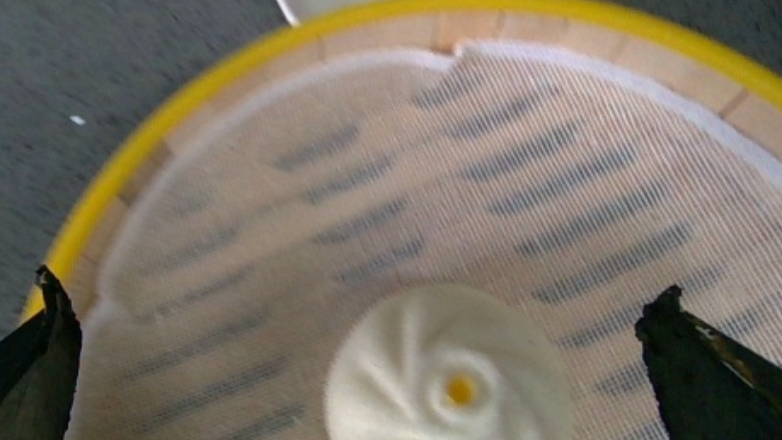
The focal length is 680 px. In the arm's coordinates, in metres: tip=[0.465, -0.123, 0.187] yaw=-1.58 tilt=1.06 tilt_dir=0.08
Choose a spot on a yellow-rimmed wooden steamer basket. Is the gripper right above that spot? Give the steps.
Yellow-rimmed wooden steamer basket: pixel (571, 157)
Spot straight below the gripper: (364, 409)
Gap right in the picture ≈ 0.063 m
Gap up in the picture ≈ 0.075 m
Picture right, in the arm's axes = (cos(yaw), sin(yaw)) = (cos(-1.58), sin(-1.58)) = (-0.009, -1.000)
Picture up, in the arm's axes = (-sin(yaw), cos(yaw)) = (1.000, -0.009)
Move = gap right * picture right + gap up * picture up = 0.063 * (-0.009, -1.000) + 0.075 * (1.000, -0.009) = (0.074, -0.064) m
Target = tip + move = (0.465, -0.123) + (0.074, -0.064) = (0.539, -0.187) m
Distance to move = sqrt(0.074^2 + (-0.064)^2) = 0.098 m
Lined up (within 0.02 m)? 0.098 >= 0.02, so no
